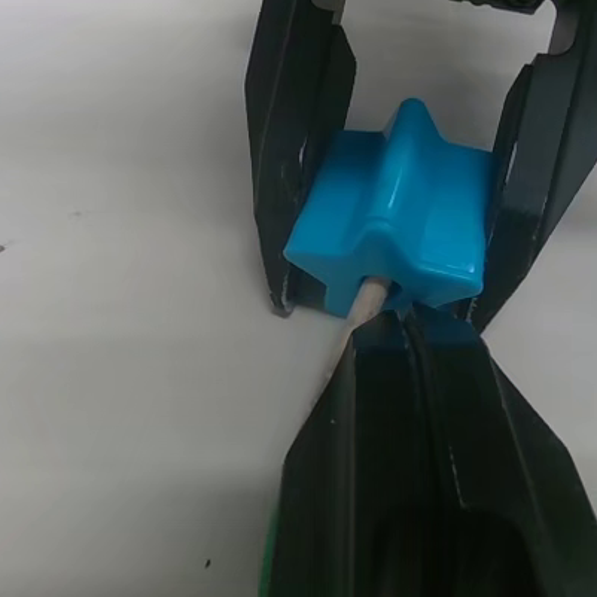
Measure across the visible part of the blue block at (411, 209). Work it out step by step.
Real size ≈ 3.0 cm
Endpoints: (307, 202), (484, 214)
Size in pixels = √((484 − 307)² + (214 − 202)²) = 177 px
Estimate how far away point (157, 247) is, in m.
0.117
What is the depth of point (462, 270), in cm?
9.2
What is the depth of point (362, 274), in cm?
9.7
